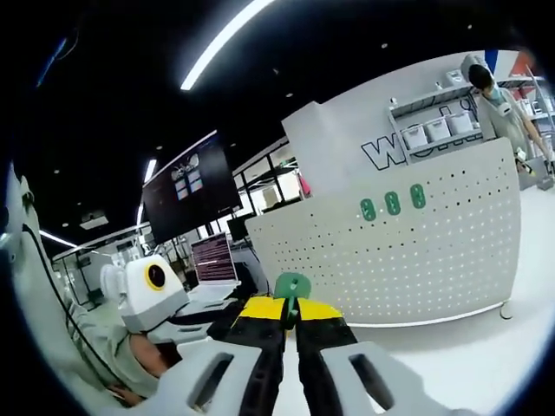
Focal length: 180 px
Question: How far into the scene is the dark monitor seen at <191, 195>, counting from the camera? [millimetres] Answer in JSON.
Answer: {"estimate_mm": 715}

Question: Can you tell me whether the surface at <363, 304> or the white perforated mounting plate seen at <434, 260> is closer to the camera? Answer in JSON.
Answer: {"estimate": "white perforated mounting plate seen at <434, 260>"}

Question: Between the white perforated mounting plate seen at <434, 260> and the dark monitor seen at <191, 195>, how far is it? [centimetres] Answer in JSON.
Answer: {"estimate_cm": 85.4}

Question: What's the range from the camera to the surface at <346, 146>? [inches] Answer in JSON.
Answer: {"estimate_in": 103.8}

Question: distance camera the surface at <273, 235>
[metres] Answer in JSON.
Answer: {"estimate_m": 0.501}

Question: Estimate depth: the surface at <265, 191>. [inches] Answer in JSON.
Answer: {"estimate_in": 179.7}

